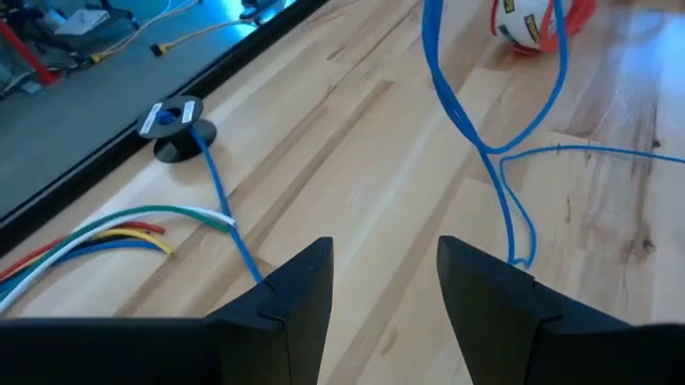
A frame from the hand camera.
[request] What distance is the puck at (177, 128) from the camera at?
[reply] That's 33 cm.
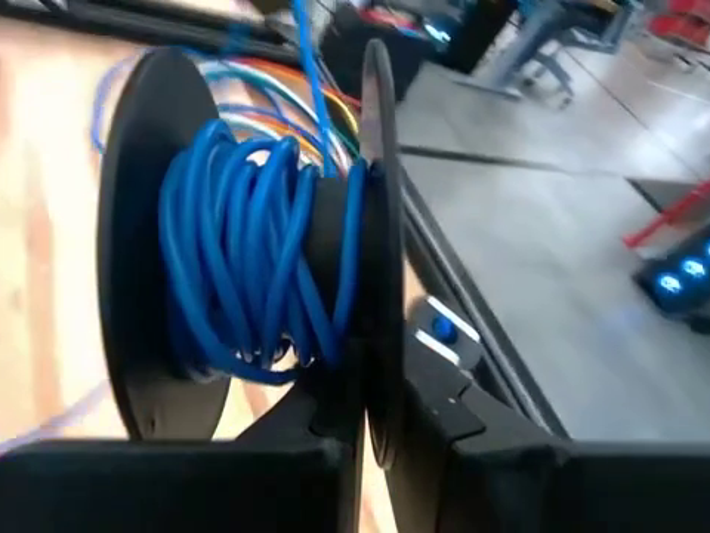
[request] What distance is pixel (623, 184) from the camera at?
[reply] That's 322 cm.
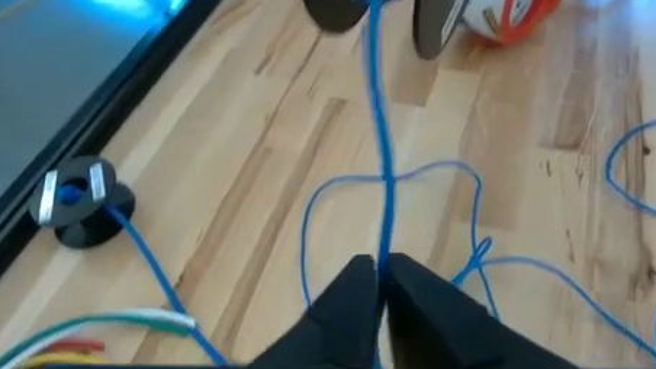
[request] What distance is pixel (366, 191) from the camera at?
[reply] That's 36 cm.
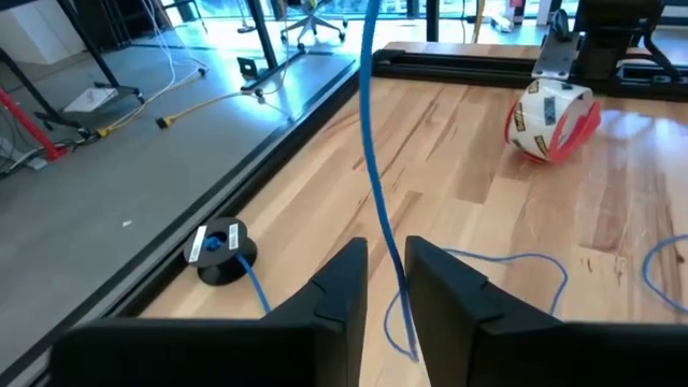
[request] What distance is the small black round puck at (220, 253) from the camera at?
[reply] That's 35 cm.
